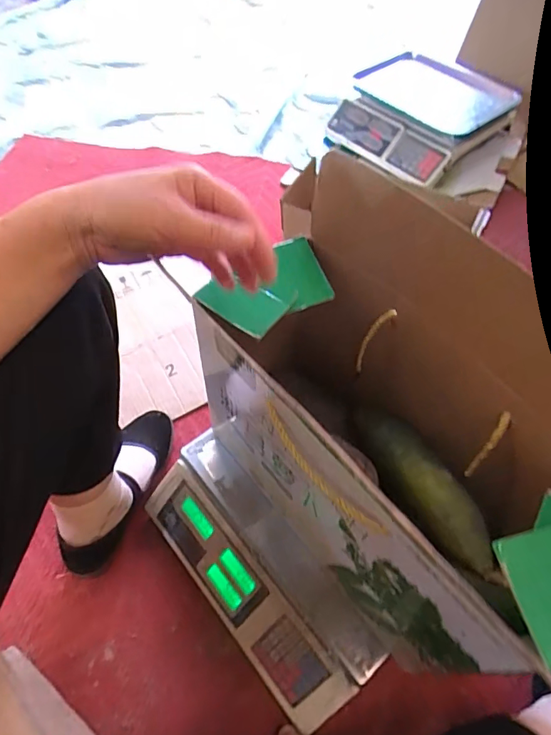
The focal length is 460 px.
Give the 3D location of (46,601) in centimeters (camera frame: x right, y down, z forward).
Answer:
(-29.9, 30.6, 60.6)

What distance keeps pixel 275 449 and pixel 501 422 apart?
0.194m

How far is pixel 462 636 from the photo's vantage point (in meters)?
0.317

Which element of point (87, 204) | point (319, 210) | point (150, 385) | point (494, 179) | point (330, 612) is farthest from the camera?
point (494, 179)

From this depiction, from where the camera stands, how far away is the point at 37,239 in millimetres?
285

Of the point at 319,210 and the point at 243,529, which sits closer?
the point at 319,210

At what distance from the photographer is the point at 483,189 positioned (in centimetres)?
103.6

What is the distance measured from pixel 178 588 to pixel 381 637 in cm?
27.4

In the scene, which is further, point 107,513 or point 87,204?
point 107,513

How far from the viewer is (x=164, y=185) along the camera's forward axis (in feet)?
0.933

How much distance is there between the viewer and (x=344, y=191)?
0.369m

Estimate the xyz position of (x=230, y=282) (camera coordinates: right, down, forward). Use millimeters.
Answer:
(-36, -69, 372)

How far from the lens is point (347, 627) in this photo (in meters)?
0.497

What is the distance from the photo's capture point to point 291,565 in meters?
0.532

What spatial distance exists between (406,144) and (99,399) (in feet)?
3.182

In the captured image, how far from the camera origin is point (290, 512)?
0.527 meters

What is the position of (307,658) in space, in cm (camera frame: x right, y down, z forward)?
(3.5, 32.4, 51.6)

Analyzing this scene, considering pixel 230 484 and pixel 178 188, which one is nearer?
pixel 178 188

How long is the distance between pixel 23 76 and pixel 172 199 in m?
1.676

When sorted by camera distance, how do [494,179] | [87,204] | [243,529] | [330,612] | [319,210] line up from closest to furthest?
[87,204] → [319,210] → [330,612] → [243,529] → [494,179]

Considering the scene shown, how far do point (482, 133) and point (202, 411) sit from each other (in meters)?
0.916

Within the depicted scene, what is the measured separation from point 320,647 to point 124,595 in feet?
0.899

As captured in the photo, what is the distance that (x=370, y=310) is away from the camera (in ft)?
1.492
